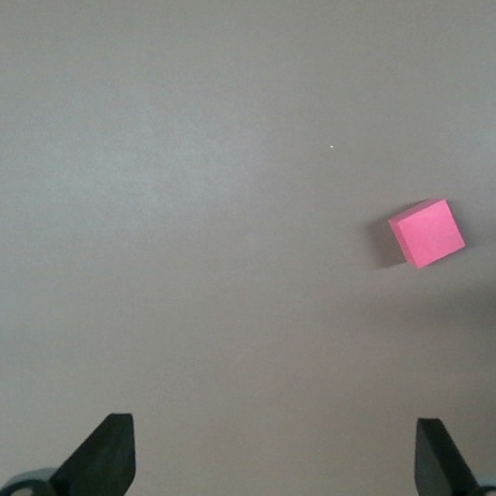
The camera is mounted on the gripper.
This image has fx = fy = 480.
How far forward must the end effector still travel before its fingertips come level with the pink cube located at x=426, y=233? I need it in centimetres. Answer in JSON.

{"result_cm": 38.2}

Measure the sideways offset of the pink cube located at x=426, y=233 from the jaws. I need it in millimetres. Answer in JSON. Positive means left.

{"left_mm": -145}

